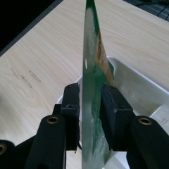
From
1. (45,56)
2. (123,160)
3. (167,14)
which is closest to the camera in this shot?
(123,160)

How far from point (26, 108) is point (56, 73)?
0.111 m

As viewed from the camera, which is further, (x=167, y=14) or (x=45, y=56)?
(x=167, y=14)

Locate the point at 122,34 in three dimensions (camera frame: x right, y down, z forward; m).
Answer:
(0.092, -0.122, 0.375)

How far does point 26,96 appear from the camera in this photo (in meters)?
0.367

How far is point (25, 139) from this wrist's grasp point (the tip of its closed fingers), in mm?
278

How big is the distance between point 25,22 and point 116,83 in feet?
3.565

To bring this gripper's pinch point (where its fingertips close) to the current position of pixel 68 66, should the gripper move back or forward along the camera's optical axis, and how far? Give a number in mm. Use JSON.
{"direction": "forward", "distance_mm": 259}

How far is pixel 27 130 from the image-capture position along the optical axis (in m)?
0.335

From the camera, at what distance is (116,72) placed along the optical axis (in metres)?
0.291

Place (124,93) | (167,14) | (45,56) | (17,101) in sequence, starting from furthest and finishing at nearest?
1. (167,14)
2. (45,56)
3. (17,101)
4. (124,93)

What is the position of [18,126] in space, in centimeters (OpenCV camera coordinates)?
(-15.2, 9.7, 34.3)

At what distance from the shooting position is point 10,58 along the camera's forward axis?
16.61 inches

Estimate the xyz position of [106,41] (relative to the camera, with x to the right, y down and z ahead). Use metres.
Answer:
(0.051, -0.104, 0.377)

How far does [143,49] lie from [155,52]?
2.4cm

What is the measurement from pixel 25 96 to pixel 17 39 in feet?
3.206

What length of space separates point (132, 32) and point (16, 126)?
13.86 inches

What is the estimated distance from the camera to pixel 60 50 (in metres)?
0.395

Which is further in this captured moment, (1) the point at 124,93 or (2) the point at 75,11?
(2) the point at 75,11

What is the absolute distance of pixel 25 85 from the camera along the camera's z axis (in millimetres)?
377

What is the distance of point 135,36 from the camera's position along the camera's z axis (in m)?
0.365

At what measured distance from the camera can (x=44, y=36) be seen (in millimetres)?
424

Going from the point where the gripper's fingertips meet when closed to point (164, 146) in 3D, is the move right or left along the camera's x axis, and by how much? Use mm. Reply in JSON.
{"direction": "right", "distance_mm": 27}

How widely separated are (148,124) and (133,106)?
24.7 centimetres

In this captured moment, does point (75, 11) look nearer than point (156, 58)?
No

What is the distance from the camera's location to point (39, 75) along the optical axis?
0.380 m

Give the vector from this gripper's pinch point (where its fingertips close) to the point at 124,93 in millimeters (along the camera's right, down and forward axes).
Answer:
(77, 11, 195)
